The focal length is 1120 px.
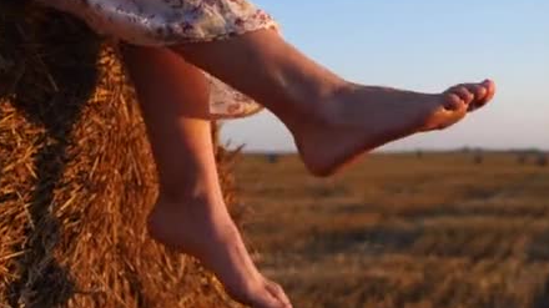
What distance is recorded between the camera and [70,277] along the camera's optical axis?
2130 mm

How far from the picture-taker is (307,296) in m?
5.57

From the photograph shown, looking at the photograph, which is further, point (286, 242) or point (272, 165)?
point (272, 165)

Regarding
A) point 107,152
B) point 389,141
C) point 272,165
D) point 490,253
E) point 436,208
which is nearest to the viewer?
point 389,141

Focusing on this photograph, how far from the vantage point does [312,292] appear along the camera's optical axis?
19.0ft

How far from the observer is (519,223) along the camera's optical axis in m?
11.1

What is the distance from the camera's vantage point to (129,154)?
241 centimetres

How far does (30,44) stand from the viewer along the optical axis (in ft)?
6.62

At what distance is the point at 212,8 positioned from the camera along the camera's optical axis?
1810mm

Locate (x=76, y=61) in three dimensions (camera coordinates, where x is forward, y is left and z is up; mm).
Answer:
(2133, 376, 175)

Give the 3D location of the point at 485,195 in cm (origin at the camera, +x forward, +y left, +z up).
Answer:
(1692, -320, -62)

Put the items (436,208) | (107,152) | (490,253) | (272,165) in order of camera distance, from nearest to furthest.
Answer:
1. (107,152)
2. (490,253)
3. (436,208)
4. (272,165)

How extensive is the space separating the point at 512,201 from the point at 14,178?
13.5 metres

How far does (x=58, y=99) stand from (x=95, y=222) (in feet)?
0.94

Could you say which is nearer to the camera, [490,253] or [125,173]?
[125,173]

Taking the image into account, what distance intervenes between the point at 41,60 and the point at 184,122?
284 millimetres

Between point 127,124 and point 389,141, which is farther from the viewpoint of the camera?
point 127,124

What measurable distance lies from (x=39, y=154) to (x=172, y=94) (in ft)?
0.89

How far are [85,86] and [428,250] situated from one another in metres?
6.50

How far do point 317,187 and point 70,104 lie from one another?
1626cm

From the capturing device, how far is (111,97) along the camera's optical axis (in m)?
2.28

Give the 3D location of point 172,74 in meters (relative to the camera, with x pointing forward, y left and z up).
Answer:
(2.02, 0.18, 0.14)

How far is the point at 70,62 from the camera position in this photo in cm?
212
